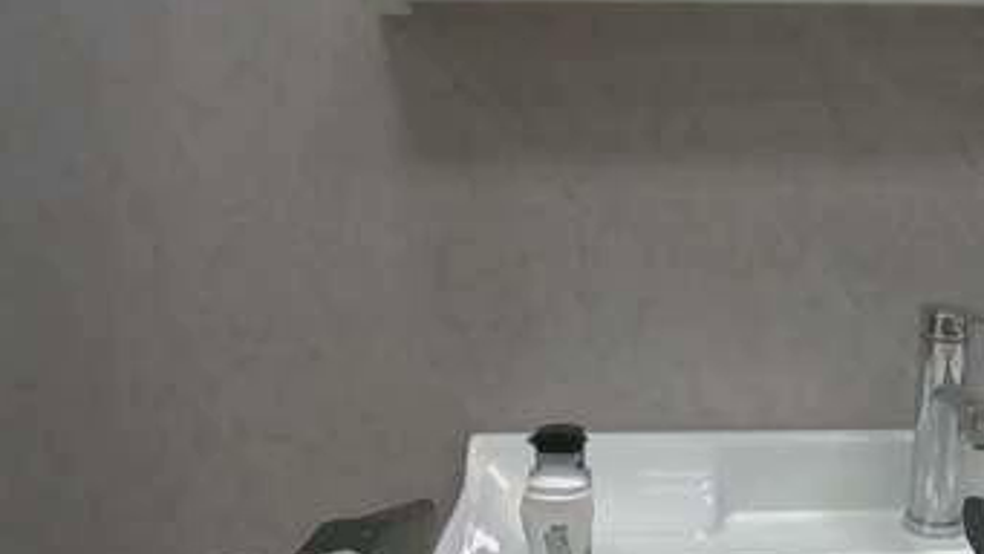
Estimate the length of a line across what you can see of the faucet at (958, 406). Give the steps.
Physical span ~ 19.1 cm
Endpoints: (948, 534), (967, 310)
Apparent span = sqrt((967 - 948)**2 + (534 - 310)**2) = 225 px
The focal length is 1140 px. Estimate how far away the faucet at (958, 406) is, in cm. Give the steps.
Distance = focal length * physical span / apparent span = 1140 * 19.1 / 225 = 96.8 cm
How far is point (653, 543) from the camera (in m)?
0.910
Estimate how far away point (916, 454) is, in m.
0.948
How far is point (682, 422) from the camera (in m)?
1.008
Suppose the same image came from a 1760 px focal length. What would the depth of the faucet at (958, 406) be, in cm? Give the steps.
Distance = focal length * physical span / apparent span = 1760 * 19.1 / 225 = 149.4 cm
